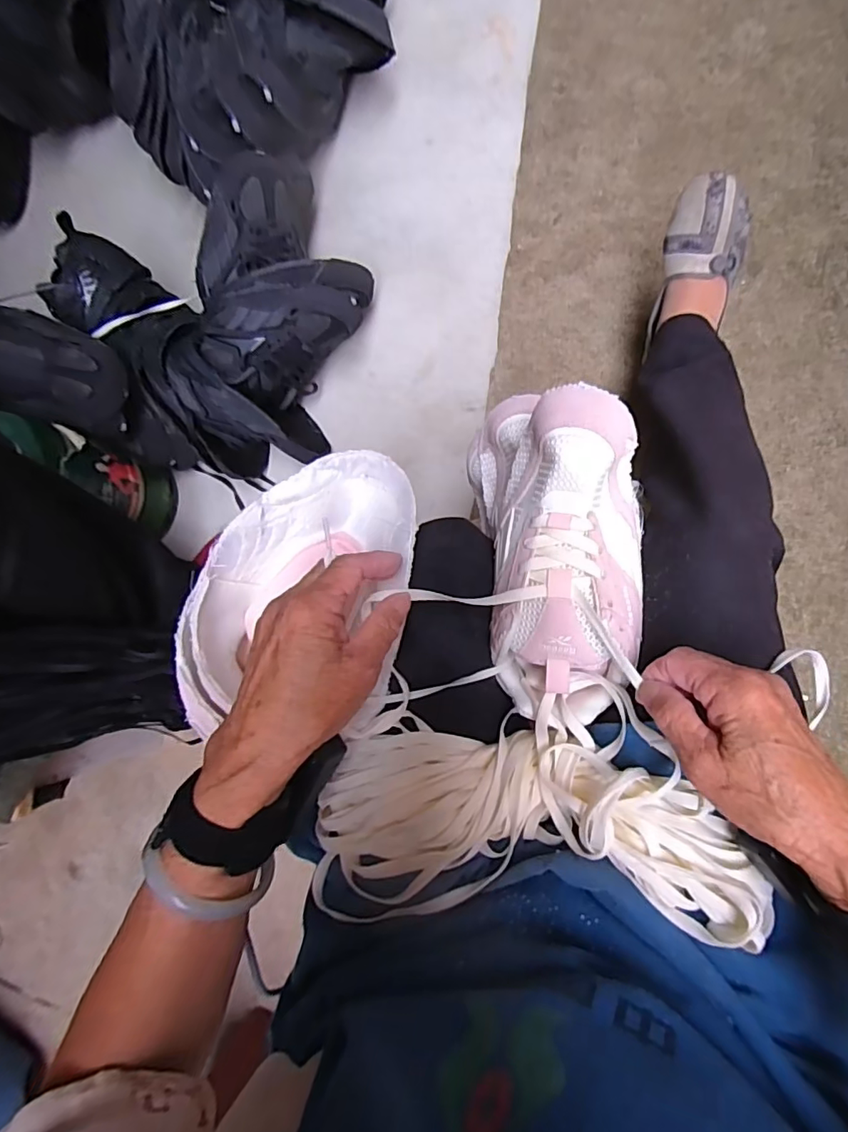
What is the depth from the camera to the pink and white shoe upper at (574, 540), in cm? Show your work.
Edges: (551, 389), (564, 695)
Real size across the line of sight ~ 20.3 cm
Size in the image = sqrt((564 - 551)**2 + (695 - 389)**2) = 306 px
Focal length ~ 520 px
Distance = focal length * real size / size in the image = 520 * 20.3 / 306 = 34.5 cm
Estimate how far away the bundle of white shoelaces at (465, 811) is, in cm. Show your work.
Edges: (316, 831), (771, 883)
Real size across the line of sight ~ 30.2 cm
Size in the image = sqrt((771 - 316)**2 + (883 - 831)**2) = 458 px
Distance = focal length * real size / size in the image = 520 * 30.2 / 458 = 34.3 cm
